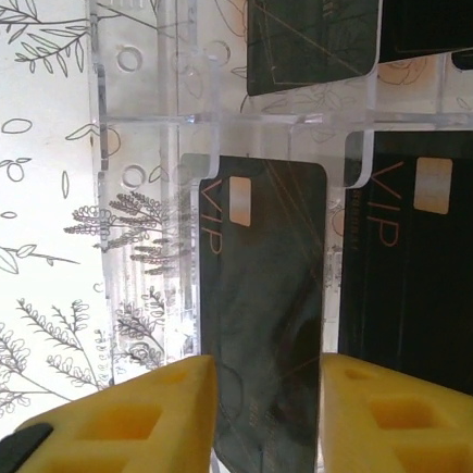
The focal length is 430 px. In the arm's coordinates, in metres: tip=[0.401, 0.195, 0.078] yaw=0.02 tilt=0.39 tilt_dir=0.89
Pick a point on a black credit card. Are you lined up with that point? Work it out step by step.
Black credit card: pixel (271, 421)
Where the gripper would land: (264, 371)
Gap right in the image ≈ 0.002 m
Gap up in the image ≈ -0.013 m
Image right, in the arm's axes = (cos(yaw), sin(yaw)) = (cos(0.02), sin(0.02)) = (1.000, 0.020)
Image up, in the arm's axes = (-sin(yaw), cos(yaw)) = (-0.020, 1.000)
Move = gap right × image right + gap up × image up = 0.002 × (1.000, 0.020) + (-0.013) × (-0.020, 1.000) = (0.002, -0.013) m
New position = tip + move = (0.401, 0.195) + (0.002, -0.013) = (0.403, 0.182) m
Length of the move = √(0.002² + (-0.013)²) = 0.013 m
Lined up (within 0.02 m)? 0.013 < 0.02, so yes
